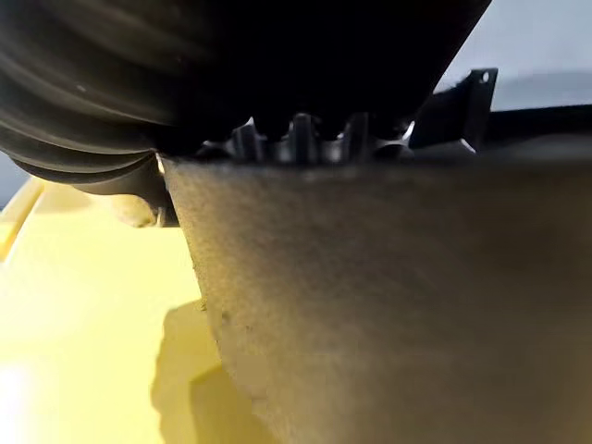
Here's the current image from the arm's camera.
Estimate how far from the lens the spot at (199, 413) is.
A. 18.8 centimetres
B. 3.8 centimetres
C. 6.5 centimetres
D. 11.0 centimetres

D

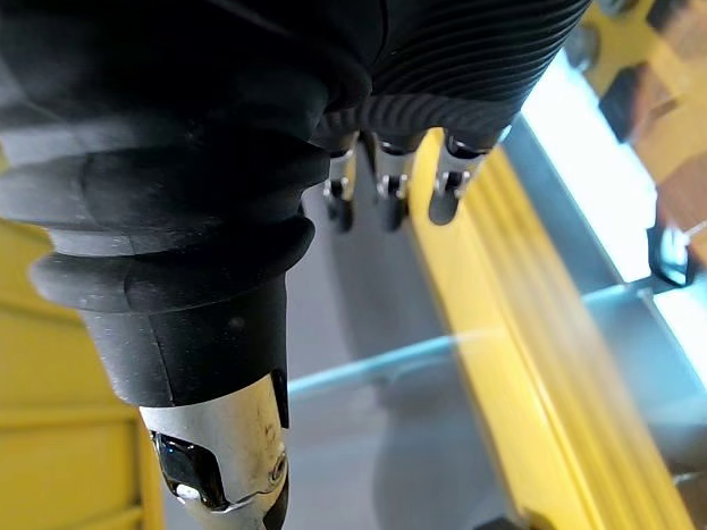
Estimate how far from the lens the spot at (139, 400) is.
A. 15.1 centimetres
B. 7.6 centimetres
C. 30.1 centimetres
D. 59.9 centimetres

B

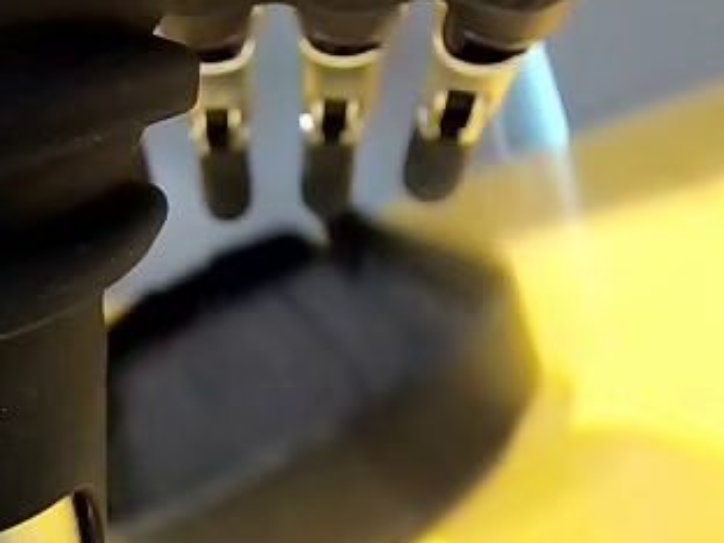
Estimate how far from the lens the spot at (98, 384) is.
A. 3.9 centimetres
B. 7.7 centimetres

B

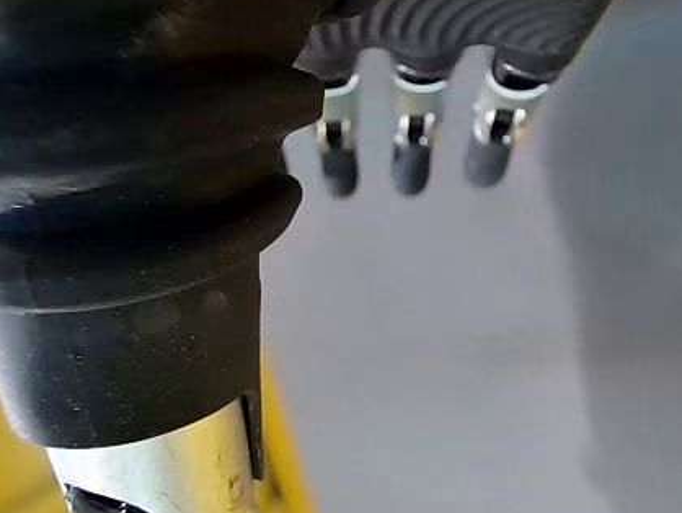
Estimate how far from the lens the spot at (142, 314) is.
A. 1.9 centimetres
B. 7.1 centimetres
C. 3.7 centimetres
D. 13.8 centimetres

B

